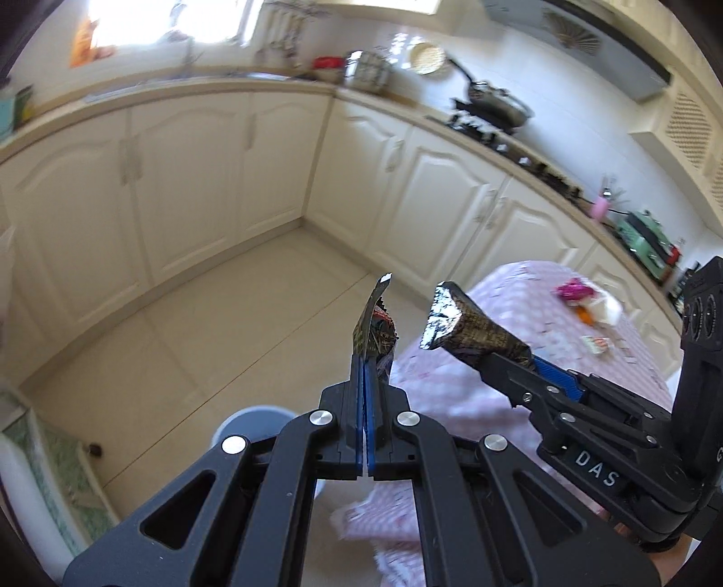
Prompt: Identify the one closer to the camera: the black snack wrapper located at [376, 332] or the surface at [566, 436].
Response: The surface at [566, 436], by the look of it.

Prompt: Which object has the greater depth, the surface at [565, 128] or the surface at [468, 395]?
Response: The surface at [565, 128] is the more distant one.

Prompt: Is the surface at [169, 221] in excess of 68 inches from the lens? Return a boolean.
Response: False

